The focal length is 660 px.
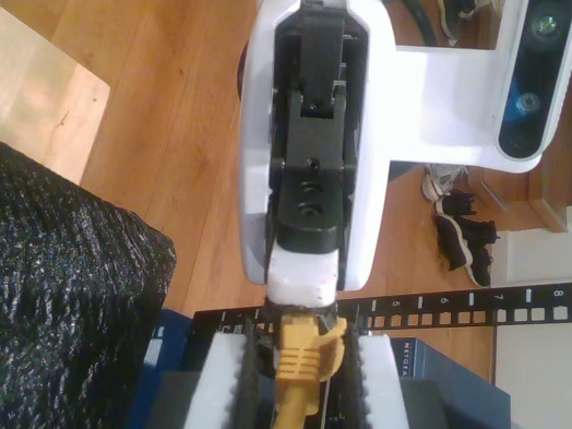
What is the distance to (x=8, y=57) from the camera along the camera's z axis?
0.648 meters

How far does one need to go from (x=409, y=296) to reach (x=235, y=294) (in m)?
1.654

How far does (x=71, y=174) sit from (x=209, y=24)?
170.9 cm

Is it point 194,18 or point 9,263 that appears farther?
point 194,18

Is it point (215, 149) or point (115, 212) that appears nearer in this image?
point (115, 212)

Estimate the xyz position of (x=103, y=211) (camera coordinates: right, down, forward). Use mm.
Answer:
(-158, -3, 581)

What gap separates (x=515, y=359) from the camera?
11.787 feet

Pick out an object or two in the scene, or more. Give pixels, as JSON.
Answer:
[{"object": "cable", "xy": [300, 358]}]

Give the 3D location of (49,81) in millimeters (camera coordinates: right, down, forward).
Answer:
(-239, -135, 684)

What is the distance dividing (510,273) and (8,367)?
12.535ft

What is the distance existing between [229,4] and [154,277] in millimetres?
1938

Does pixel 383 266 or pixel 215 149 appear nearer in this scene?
pixel 215 149

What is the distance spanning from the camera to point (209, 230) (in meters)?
2.137

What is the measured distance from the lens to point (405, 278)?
324.8 centimetres

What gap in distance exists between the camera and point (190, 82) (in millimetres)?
2162

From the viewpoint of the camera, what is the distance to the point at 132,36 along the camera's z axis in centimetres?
199.3

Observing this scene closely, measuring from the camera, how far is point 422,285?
3.404m

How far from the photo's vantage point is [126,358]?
1.945ft
